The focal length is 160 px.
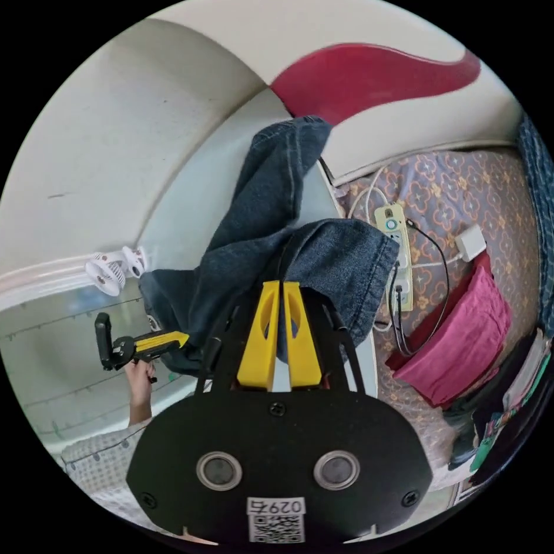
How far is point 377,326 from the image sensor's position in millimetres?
465

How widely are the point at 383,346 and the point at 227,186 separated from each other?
2.119 ft

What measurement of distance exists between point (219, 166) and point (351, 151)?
31.5cm

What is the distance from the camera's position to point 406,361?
0.353 metres

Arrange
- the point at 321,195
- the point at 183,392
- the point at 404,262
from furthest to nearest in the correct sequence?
the point at 183,392, the point at 404,262, the point at 321,195

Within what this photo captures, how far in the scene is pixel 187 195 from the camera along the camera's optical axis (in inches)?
15.19

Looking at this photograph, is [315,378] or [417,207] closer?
[315,378]

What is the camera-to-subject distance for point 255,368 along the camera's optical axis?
0.062 metres

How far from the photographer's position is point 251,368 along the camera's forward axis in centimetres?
6.3

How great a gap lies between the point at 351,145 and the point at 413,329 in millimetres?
522

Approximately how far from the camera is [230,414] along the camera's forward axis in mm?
41

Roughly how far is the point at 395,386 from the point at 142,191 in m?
1.133

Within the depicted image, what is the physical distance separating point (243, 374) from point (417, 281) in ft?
1.631

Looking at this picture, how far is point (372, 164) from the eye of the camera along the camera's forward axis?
369 mm

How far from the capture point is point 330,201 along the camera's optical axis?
21.1cm

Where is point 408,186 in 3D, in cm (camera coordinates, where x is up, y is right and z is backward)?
(23.9, 34.3, -31.3)

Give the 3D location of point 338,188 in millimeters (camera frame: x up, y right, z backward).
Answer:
(275, 190, -453)

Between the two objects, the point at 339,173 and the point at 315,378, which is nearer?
the point at 315,378

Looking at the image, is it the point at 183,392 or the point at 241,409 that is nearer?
the point at 241,409

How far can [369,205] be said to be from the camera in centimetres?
38.7

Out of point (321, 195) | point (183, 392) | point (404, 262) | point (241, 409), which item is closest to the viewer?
point (241, 409)

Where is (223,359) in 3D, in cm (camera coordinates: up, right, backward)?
(-3.6, -2.4, -6.5)

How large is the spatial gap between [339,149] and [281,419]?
1.480 feet
